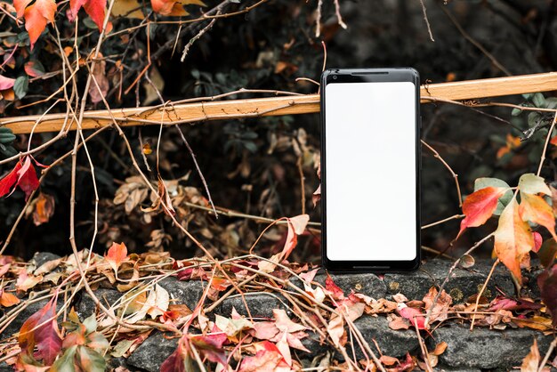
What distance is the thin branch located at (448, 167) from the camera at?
Somewhere near 674 mm.
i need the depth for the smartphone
Depth: 702 mm.
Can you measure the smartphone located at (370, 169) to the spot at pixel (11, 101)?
Approximately 341 mm.
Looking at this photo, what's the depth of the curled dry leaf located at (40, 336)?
It's roughly 646 mm from the lens.
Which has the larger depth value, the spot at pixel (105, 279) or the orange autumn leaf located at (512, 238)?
My answer is the spot at pixel (105, 279).
